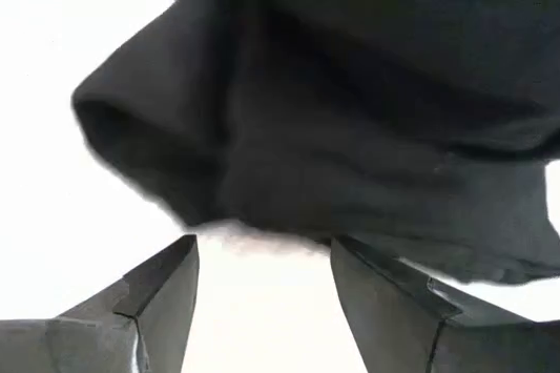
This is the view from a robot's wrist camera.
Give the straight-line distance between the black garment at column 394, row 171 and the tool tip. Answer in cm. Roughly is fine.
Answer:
Around 7 centimetres
